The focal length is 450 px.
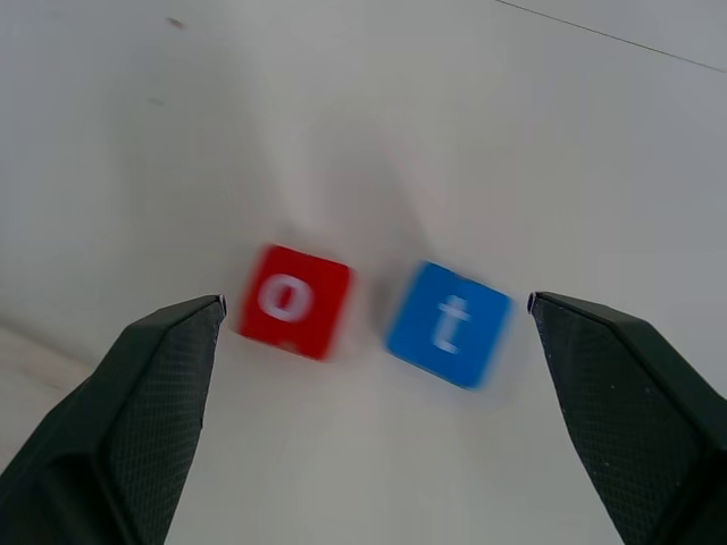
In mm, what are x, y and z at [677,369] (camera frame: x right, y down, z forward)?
(47, 14, 65)

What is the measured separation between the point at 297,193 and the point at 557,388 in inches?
4.55

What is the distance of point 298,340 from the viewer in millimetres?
137

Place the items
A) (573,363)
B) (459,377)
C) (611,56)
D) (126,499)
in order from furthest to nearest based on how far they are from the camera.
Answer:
(611,56)
(459,377)
(573,363)
(126,499)

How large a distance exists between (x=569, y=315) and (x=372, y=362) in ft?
0.247

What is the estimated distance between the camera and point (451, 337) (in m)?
0.136

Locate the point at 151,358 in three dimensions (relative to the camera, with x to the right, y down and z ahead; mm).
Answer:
(-32, 13, 68)

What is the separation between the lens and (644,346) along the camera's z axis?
0.227ft

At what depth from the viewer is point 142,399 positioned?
6.4cm

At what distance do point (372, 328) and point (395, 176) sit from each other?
0.196 ft

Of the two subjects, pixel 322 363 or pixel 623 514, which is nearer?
pixel 623 514

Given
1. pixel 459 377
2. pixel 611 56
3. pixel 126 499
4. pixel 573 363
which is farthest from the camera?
pixel 611 56

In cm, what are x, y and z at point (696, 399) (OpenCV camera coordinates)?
(4.7, 1.8, 6.1)

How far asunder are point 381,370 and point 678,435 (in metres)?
0.096

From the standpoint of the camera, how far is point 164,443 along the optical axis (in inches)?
2.78

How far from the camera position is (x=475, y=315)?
0.138m

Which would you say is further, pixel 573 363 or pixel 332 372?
pixel 332 372

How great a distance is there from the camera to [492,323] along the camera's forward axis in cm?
13.7

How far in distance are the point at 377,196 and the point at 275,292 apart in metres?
0.056

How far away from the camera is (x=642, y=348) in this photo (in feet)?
0.226

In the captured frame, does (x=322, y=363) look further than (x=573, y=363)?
Yes

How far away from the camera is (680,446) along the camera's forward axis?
0.194 feet
